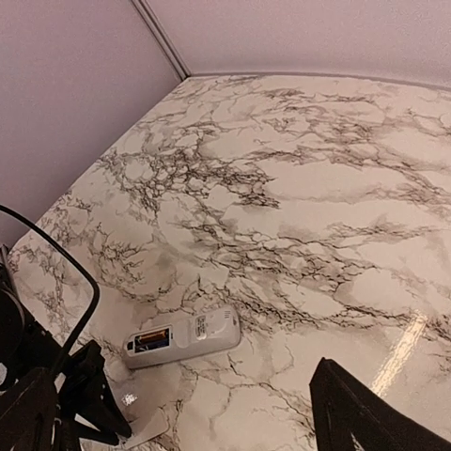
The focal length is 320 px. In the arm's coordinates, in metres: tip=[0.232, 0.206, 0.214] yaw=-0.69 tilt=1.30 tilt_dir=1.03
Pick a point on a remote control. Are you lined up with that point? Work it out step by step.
Remote control: pixel (184, 338)
Spot straight below the gripper: (296, 437)
Error right in the image: about -0.094 m
Error up in the image: about 0.117 m
Image right, in the arm's axes = (cos(yaw), sin(yaw)) = (cos(-0.69), sin(-0.69)) = (0.771, -0.637)
Image up, in the arm's axes = (-sin(yaw), cos(yaw)) = (0.637, 0.771)
Move = error right * image right + error up * image up = -0.094 * (0.771, -0.637) + 0.117 * (0.637, 0.771) = (0.002, 0.150) m
New position = tip + move = (0.232, 0.206) + (0.002, 0.150) = (0.234, 0.356) m
Distance to move = sqrt(0.002^2 + 0.150^2) = 0.150 m
Lined up (within 0.02 m)? 0.150 >= 0.02, so no
